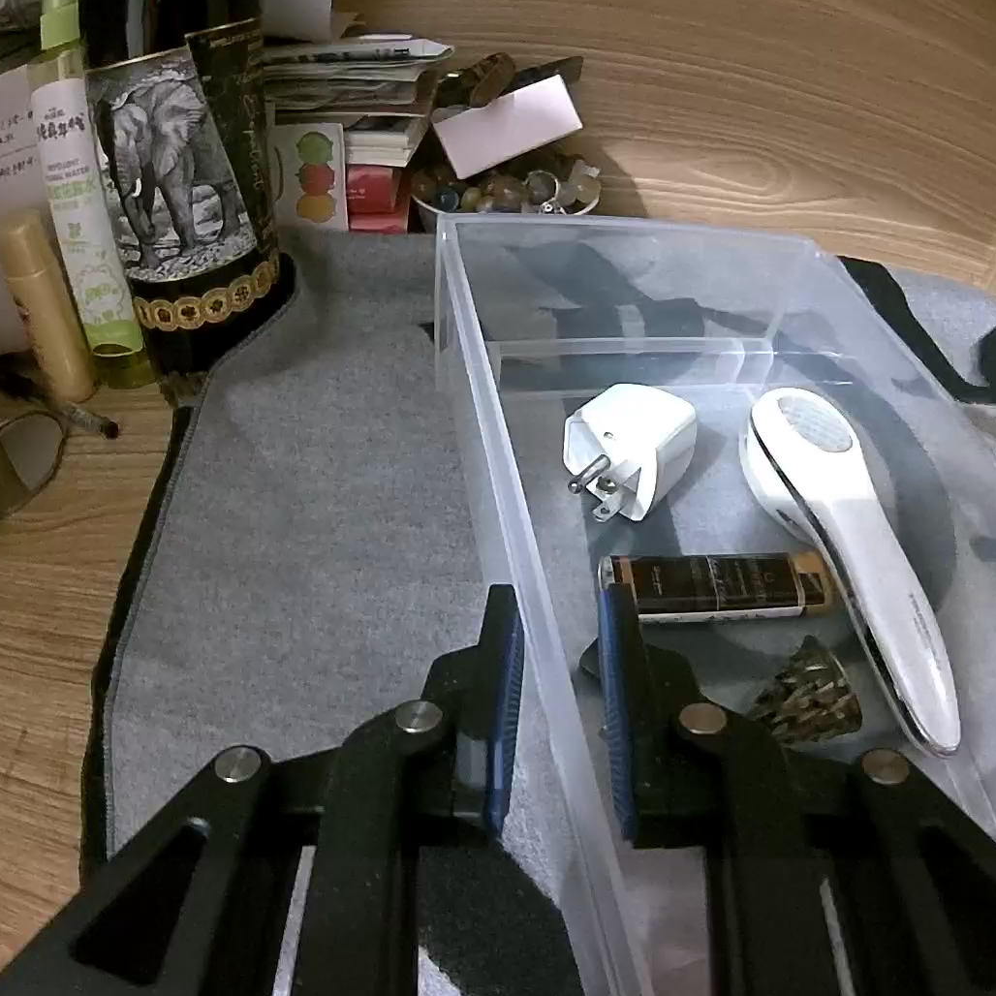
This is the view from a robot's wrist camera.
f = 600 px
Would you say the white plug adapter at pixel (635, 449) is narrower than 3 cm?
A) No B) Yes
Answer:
A
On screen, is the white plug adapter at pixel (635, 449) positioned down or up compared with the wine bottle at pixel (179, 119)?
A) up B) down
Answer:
B
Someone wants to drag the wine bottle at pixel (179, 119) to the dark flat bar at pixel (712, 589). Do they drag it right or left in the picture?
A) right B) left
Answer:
A
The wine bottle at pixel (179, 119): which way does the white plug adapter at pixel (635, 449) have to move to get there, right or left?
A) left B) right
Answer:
A
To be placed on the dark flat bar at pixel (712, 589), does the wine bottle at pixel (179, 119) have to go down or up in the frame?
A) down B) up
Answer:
A
